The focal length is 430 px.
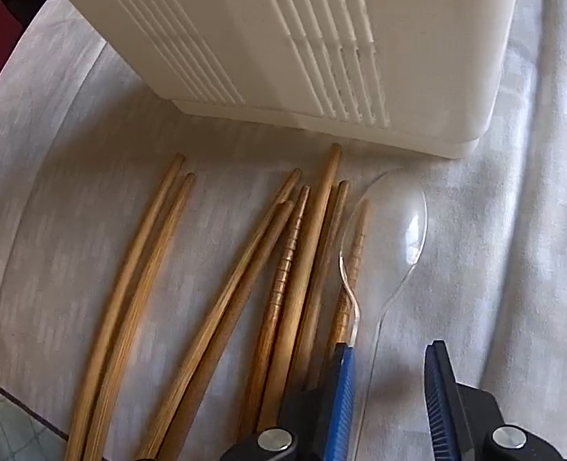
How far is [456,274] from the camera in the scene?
12.8 cm

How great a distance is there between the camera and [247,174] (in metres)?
0.166

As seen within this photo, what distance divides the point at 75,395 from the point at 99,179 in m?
0.099

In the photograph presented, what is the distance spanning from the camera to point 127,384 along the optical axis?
0.157m

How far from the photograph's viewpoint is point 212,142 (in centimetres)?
17.7

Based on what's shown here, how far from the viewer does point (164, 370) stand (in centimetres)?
15.3

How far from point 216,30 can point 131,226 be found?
9.7 centimetres

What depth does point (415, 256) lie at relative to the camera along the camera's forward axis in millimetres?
135

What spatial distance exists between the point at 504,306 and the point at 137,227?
0.146 metres

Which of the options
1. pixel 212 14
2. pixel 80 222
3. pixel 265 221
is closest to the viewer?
pixel 212 14

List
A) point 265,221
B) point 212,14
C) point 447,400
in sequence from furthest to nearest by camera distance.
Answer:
point 265,221 > point 212,14 > point 447,400

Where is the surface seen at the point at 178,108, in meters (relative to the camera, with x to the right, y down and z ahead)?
(-0.051, -0.056, 0.191)

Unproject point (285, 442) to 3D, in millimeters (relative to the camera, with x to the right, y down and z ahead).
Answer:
(-1, 41, 77)

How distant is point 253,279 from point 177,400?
0.053m

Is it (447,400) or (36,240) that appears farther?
(36,240)

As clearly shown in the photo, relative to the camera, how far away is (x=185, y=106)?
0.180 meters

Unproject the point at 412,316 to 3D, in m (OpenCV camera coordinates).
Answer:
(0.040, 0.027, 0.129)

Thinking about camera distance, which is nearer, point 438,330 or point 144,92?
point 438,330

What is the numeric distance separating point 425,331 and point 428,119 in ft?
0.216

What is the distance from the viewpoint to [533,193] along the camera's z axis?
127 mm

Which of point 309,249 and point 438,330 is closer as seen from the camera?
point 438,330

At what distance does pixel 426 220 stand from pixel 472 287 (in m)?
0.027

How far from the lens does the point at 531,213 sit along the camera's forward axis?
125 mm
